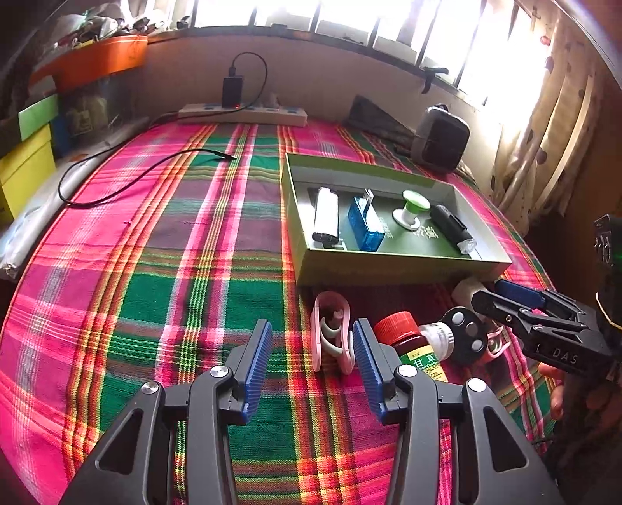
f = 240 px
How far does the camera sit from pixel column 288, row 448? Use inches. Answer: approximately 3.8 inches
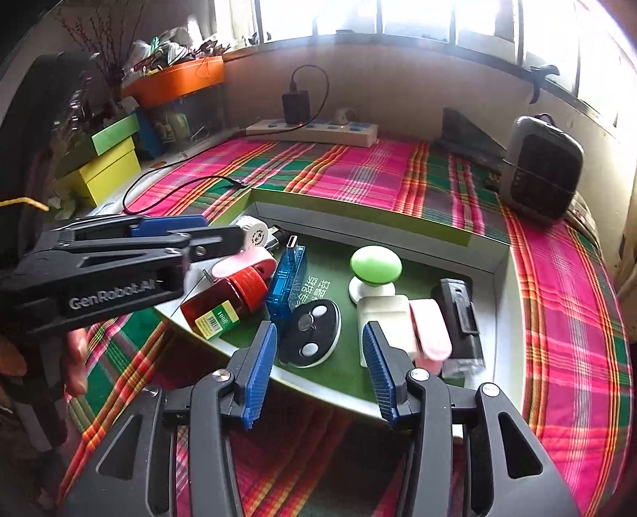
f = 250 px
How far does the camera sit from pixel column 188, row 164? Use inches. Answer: approximately 15.8 inches
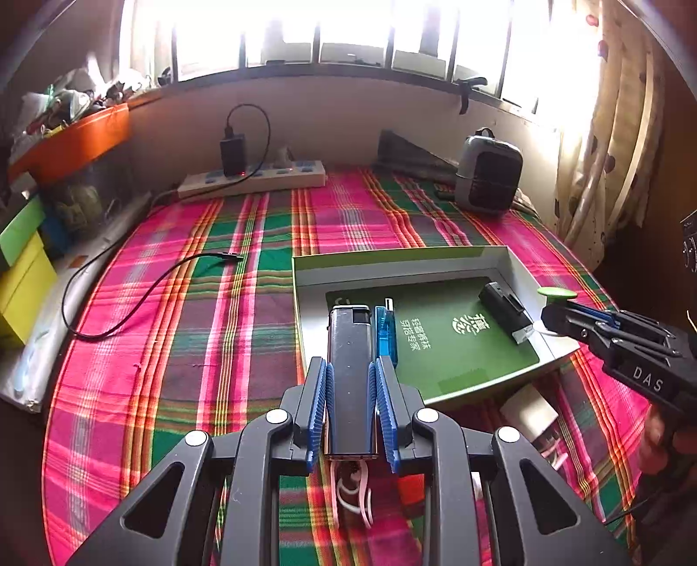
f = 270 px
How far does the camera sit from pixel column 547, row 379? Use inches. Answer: approximately 7.6 inches
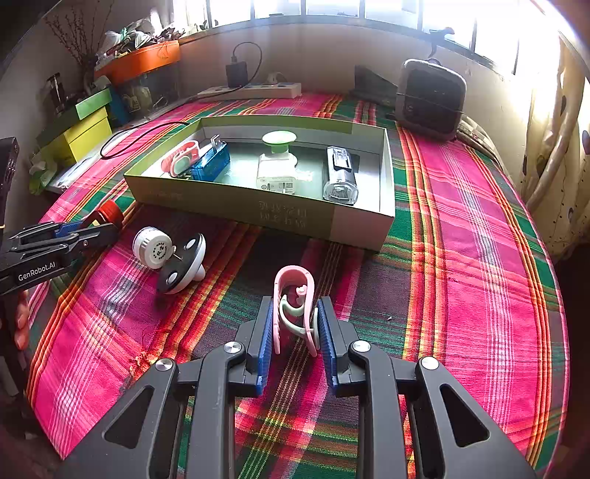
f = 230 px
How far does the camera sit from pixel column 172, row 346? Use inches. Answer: approximately 4.4 inches
